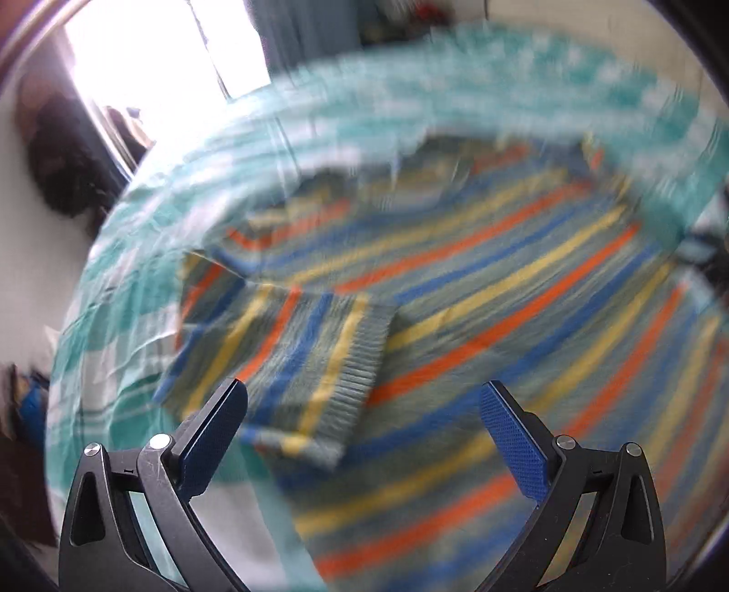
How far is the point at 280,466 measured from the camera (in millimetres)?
140

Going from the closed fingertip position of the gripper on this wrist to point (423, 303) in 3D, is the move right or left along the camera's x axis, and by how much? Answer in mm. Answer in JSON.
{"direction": "right", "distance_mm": 41}

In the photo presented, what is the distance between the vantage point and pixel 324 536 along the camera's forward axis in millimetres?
110

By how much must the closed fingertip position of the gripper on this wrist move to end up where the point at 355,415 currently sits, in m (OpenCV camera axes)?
(-0.003, 0.029, 0.019)

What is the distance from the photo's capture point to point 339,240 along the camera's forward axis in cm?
23.4

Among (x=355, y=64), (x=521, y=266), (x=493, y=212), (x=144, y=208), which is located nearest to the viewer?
(x=521, y=266)

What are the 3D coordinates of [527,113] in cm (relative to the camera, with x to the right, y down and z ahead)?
(29.8, -34.0, 35.6)

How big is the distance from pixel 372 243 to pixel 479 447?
0.168 meters

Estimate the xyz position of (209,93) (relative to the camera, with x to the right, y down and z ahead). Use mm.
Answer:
(-1515, -2082, 1916)

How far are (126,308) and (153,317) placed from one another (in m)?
0.076

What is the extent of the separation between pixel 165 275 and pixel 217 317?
13.4 cm

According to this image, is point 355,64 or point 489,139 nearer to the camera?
point 489,139

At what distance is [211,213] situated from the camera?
31.5 centimetres

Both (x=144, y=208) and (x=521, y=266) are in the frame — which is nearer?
(x=521, y=266)

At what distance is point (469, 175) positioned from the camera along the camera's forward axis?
257 millimetres

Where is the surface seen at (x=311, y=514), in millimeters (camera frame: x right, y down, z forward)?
(-27, 115, 120)

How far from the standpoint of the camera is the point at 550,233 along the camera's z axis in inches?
7.75

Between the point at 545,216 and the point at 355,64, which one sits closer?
the point at 545,216

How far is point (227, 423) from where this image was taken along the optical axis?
8.6 cm

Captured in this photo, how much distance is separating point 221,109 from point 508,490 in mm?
1300

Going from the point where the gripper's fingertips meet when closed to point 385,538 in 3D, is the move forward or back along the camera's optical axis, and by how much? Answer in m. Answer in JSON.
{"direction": "back", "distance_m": 0.025}

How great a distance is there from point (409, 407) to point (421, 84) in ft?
2.223

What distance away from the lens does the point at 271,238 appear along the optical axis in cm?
25.3

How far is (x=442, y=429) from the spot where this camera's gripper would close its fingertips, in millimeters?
54

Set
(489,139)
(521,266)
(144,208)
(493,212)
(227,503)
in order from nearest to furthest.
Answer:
(227,503) → (521,266) → (493,212) → (489,139) → (144,208)

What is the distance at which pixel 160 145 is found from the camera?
81.9 cm

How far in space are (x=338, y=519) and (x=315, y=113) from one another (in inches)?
24.11
